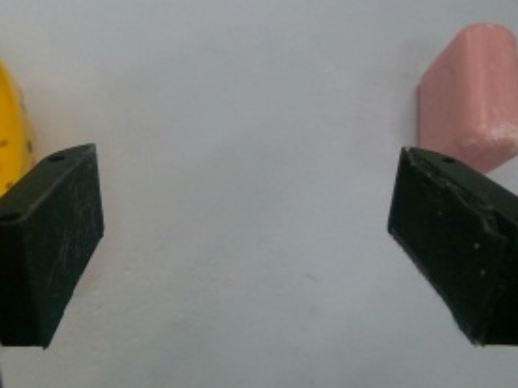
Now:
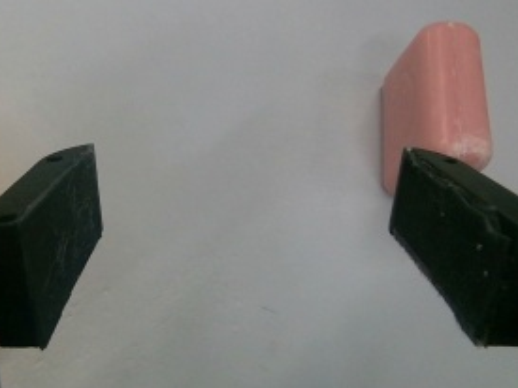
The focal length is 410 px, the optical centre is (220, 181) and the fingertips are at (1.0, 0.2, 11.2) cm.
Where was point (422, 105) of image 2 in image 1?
[461, 96]
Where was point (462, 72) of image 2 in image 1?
[500, 67]
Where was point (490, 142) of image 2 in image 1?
out of view
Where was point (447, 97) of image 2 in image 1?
[486, 88]
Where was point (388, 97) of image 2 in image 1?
[426, 92]
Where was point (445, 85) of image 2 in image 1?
[484, 78]
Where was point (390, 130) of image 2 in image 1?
[427, 122]
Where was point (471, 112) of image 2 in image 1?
[508, 102]
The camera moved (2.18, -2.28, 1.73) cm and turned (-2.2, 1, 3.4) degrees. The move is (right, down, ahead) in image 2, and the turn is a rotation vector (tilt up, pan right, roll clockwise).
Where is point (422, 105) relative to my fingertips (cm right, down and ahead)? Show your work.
Match in image 1: (461, 96)
Lens distortion: small
With the camera's turn undone = (461, 96) rotated by (2.2, -1, -3.4) degrees = (448, 66)
Disparity in y = 66 - 105 = -39 px
Pixels from centre = 66 - 181 = -115 px
Depth = (focal length * move down - pixels from centre * move ahead) / disparity = (410 * (-2.28) - (-115) * 1.73) / (-39) = (-934.8 - (-198.95)) / (-39) = -735.85 / (-39) = 18.9 cm
Right of the camera = (x - centre x) * depth / focal length = (422 - 220) * 18.9 / 410 = 9.3 cm
Down from the camera = (y - centre y) * depth / focal length = (105 - 181) * 18.9 / 410 = -3.5 cm
From the fingertips = (right, down, depth) - fingertips = (9.3, -3.5, 18.9) - (1.0, 0.2, 11.2) = (8.3, -3.7, 7.7) cm
Between the fingers? no
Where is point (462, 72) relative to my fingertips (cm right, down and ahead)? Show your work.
Match in image 1: (500, 67)
Lens distortion: small
With the camera's turn undone = (500, 67) rotated by (2.2, -1, -3.4) degrees = (485, 35)
Disparity in y = 35 - 72 = -37 px
Pixels from centre = 35 - 181 = -146 px
Depth = (focal length * move down - pixels from centre * move ahead) / disparity = (410 * (-2.28) - (-146) * 1.73) / (-37) = (-934.8 - (-252.58)) / (-37) = -682.22 / (-37) = 18.4 cm
Right of the camera = (x - centre x) * depth / focal length = (462 - 220) * 18.4 / 410 = 10.9 cm
Down from the camera = (y - centre y) * depth / focal length = (72 - 181) * 18.4 / 410 = -4.9 cm
From the fingertips = (right, down, depth) - fingertips = (10.9, -4.9, 18.4) - (1.0, 0.2, 11.2) = (9.9, -5.1, 7.2) cm
Between the fingers? no
